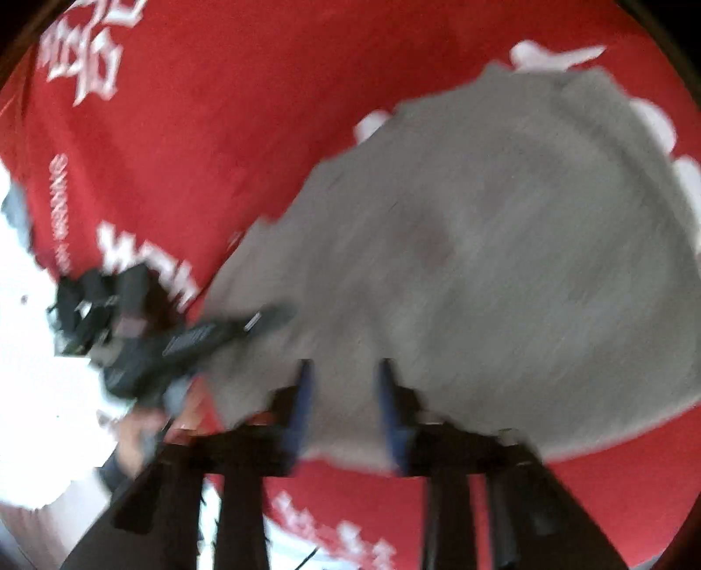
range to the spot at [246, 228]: 34.2 cm
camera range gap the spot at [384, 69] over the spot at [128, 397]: 4.8 cm
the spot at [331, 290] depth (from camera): 23.5 cm
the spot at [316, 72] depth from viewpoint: 16.7 cm
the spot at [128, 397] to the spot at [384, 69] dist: 31.7 cm
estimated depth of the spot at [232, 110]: 19.3 cm
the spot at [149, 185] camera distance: 27.8 cm
